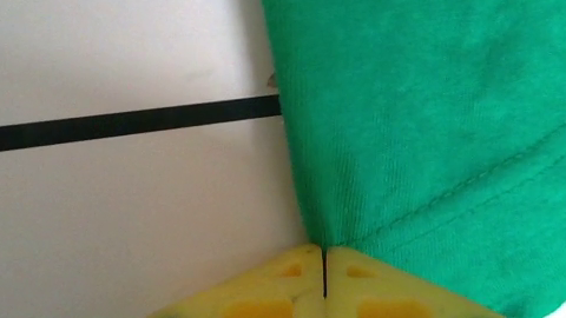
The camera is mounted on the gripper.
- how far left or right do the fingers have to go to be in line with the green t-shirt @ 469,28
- That's 3.1cm right.
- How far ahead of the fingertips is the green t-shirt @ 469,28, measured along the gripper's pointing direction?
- 2.5cm more.
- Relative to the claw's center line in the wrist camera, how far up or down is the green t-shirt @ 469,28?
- 4.3cm up relative to the gripper axis.
